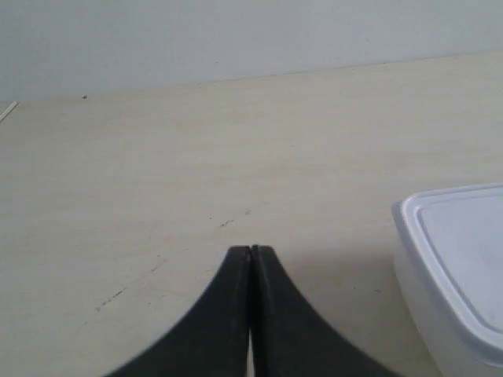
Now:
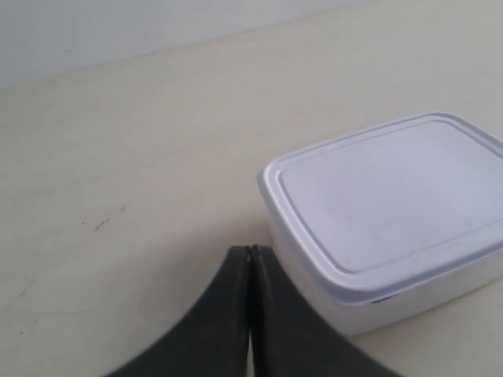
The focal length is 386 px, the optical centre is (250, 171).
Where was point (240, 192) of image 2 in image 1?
[362, 221]
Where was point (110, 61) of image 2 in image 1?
[248, 77]
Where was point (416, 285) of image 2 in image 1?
out of view
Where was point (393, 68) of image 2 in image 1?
out of view
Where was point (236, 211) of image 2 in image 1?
[357, 239]
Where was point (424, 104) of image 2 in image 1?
out of view
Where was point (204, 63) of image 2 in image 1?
[336, 88]
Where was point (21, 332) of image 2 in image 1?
[149, 303]
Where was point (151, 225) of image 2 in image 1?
[271, 233]
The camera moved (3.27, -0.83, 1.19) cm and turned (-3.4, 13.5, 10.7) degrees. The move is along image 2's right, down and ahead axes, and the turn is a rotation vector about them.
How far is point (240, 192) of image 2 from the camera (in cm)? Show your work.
In image 1: (362, 221)
Lens distortion: small
Without the rotation = (362, 221) rotated by (3.4, -13.5, -10.7) degrees = (273, 184)
Disparity in x = 273 - 240 = 33 px
Pixels from centre = 273 - 250 = 23 px
Depth = (focal length * move right - pixels from centre * move ahead) / disparity = (386 * 3.27 - 23 * 1.19) / 33 = (1262.22 - 27.37) / 33 = 1234.85 / 33 = 37.4 cm
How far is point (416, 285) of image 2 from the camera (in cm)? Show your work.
In image 1: out of view, so can't triangulate
Depth by eye: about 21.8 cm
